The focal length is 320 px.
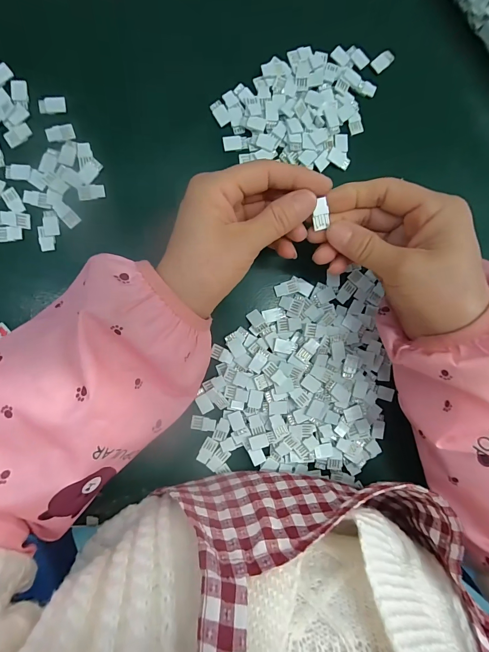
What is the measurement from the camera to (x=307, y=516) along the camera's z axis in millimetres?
219

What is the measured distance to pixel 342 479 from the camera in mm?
283

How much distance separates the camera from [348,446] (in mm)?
275

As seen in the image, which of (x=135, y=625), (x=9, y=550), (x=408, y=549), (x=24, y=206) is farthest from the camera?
(x=24, y=206)

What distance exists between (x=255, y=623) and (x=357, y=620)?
6.1 centimetres

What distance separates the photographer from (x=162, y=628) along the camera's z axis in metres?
0.152

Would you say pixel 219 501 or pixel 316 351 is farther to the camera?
pixel 316 351

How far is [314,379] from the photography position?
0.882 feet

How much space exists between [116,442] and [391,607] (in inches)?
7.16

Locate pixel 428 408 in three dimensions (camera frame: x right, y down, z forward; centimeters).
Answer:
(12.8, 5.8, 22.5)

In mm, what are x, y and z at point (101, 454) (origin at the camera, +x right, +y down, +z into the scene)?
(-87, 78, 197)

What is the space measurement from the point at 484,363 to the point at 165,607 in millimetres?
208

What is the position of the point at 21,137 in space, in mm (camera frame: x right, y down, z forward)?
(-180, -152, 261)

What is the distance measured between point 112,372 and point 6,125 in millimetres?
227

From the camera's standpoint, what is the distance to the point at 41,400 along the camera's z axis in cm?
18.4

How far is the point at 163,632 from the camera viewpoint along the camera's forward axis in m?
0.150

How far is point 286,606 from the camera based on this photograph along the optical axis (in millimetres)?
176

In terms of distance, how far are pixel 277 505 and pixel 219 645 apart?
91 millimetres

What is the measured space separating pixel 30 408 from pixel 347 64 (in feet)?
1.195

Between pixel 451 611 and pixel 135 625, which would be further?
pixel 451 611

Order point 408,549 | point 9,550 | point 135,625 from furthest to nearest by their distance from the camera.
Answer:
point 408,549
point 9,550
point 135,625

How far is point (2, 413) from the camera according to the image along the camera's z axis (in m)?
0.182

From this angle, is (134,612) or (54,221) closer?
(134,612)
